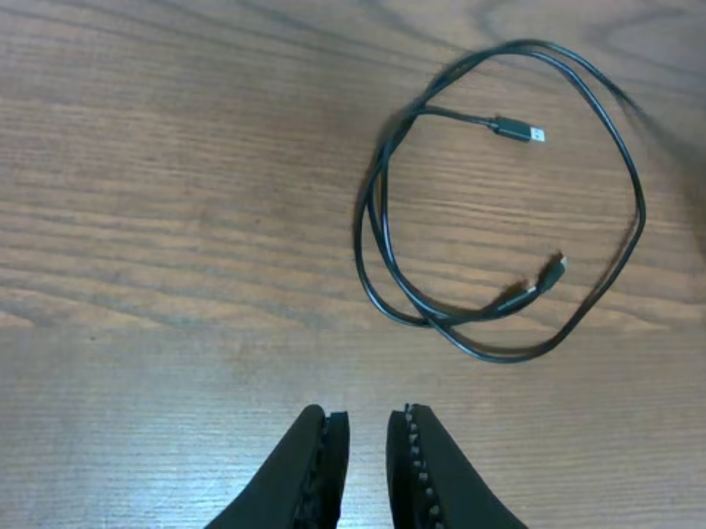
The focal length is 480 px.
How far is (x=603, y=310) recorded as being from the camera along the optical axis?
1.190 feet

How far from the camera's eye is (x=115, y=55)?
0.322 m

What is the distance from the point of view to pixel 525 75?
1.243ft

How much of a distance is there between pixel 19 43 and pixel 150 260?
0.165 m

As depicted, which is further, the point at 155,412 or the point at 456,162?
the point at 456,162

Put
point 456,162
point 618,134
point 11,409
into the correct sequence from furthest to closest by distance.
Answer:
1. point 618,134
2. point 456,162
3. point 11,409

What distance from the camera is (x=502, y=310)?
34.6 centimetres

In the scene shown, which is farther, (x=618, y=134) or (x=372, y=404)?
(x=618, y=134)

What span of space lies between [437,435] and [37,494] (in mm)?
300

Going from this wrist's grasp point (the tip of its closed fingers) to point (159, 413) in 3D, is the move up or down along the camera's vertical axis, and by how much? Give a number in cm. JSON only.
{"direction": "down", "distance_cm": 5.8}

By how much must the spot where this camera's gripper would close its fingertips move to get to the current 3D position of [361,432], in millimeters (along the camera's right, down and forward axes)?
(3, 78, 222)

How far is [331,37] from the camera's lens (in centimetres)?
35.3

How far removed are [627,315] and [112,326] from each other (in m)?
0.370

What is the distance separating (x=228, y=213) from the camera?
32.1 cm

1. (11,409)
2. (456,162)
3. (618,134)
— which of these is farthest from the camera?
(618,134)

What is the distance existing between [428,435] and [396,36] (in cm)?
35.0

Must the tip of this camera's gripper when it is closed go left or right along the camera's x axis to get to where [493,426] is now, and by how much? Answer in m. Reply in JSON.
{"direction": "right", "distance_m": 0.097}

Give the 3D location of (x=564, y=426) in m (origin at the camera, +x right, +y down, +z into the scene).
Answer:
(0.155, 0.119, 0.343)

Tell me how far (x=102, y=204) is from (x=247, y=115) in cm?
11.2

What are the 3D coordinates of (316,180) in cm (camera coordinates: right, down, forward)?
(-2.5, -5.9, 33.5)

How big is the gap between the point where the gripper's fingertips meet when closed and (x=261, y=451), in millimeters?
233

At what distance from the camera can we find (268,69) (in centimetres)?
34.0

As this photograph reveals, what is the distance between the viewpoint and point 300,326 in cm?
31.9

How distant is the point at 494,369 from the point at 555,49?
266 millimetres

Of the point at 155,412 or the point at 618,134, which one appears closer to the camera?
the point at 155,412

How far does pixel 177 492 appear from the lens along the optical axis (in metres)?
0.292

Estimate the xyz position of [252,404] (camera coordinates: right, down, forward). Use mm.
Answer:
(-64, 90, 307)
